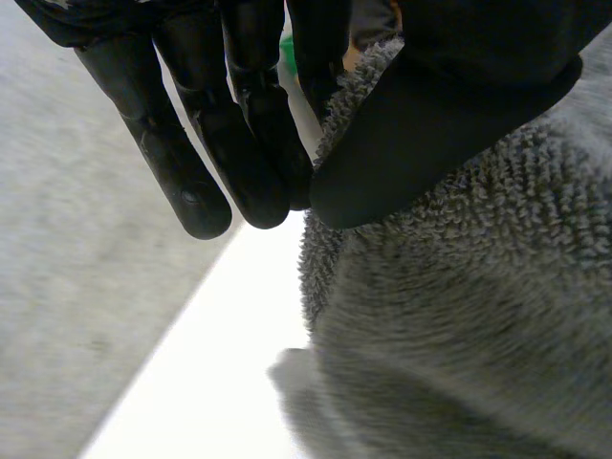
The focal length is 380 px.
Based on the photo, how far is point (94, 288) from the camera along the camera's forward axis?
1.917ft

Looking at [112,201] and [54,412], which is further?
[112,201]

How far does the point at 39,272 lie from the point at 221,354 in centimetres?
34.9

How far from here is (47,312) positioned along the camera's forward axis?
0.53m

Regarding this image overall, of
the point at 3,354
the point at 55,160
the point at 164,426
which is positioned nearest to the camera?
the point at 164,426

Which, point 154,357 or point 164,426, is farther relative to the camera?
point 154,357

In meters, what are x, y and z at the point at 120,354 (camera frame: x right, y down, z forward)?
(-0.286, 0.186, 0.570)

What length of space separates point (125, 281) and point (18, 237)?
16.1cm

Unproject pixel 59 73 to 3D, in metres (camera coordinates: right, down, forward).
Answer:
(-0.458, -0.296, 0.689)

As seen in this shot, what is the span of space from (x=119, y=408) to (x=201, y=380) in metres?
0.23

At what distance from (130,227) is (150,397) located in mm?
327

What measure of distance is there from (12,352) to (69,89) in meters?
0.47

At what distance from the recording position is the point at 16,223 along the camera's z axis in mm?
546

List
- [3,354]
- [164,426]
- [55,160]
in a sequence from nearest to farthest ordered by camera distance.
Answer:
[164,426] → [3,354] → [55,160]

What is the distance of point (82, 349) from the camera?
0.54m

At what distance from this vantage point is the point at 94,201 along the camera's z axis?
639mm

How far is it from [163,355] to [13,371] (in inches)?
7.13

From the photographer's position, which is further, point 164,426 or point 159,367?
point 159,367

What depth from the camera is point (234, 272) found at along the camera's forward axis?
58.2cm

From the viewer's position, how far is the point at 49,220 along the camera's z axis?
57.8 cm

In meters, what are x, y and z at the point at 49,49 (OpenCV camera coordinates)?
(-0.480, -0.342, 0.693)

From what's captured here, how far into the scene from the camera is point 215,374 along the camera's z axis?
35.5 cm

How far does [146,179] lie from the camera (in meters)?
0.73
